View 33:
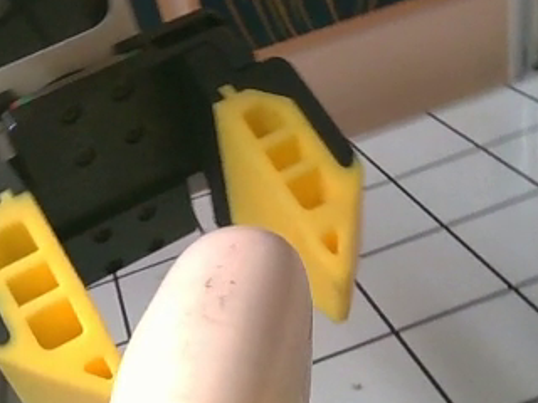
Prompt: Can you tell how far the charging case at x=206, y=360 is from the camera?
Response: Approximately 80 mm

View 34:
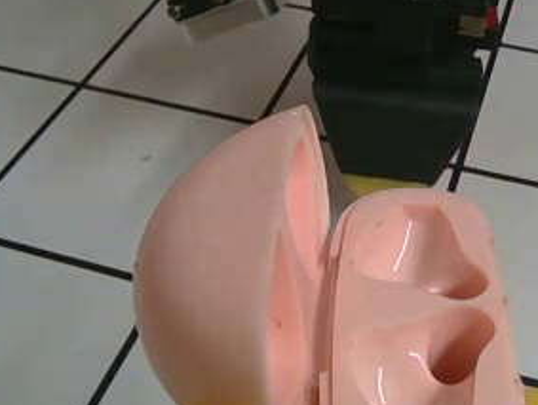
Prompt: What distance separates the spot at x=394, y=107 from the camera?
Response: Approximately 267 mm

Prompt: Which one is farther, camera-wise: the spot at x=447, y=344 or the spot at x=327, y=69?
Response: The spot at x=327, y=69

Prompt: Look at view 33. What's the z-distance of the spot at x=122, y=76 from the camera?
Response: Approximately 184 mm

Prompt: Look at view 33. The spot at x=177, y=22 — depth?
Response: Approximately 202 mm

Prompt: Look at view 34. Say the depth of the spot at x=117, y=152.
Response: Approximately 372 mm

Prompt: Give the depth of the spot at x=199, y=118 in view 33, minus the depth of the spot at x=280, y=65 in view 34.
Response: -210 mm

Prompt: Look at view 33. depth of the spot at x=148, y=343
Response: Approximately 83 mm

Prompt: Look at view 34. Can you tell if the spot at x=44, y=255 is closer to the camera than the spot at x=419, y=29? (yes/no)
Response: No

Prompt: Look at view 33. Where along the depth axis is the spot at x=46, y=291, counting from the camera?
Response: Approximately 154 mm

